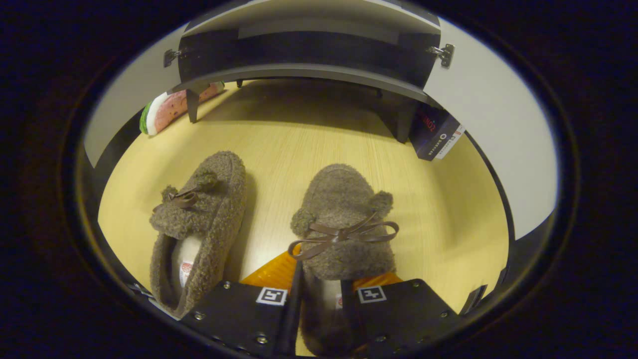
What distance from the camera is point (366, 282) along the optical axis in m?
0.078

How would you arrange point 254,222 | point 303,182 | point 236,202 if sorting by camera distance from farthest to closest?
1. point 303,182
2. point 254,222
3. point 236,202

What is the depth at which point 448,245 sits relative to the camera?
159mm

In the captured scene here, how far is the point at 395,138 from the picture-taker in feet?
0.959

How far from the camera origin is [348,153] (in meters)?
0.248

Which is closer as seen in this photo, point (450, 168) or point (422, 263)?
point (422, 263)

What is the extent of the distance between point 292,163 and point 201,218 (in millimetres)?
152

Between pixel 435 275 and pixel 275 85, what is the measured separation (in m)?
0.685

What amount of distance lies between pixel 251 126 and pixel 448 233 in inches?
15.67

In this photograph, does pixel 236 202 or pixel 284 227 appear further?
pixel 284 227

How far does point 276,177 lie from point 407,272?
0.705 feet

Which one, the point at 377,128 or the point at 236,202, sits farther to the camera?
the point at 377,128

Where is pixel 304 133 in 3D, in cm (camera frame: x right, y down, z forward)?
(-2.8, -9.8, 26.9)

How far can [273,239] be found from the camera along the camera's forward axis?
15.5 centimetres

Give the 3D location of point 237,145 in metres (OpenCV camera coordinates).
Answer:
(-0.140, -0.071, 0.238)

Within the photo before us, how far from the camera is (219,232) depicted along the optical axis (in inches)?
4.20

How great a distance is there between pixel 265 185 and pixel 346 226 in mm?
129

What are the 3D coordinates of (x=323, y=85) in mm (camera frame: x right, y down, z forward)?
(13, -398, 479)

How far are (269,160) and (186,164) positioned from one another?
15.6cm

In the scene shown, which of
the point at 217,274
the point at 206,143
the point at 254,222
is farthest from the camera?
the point at 206,143

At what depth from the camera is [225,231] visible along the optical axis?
0.113 metres

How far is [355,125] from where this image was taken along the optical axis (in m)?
0.304

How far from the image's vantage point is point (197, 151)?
0.725ft
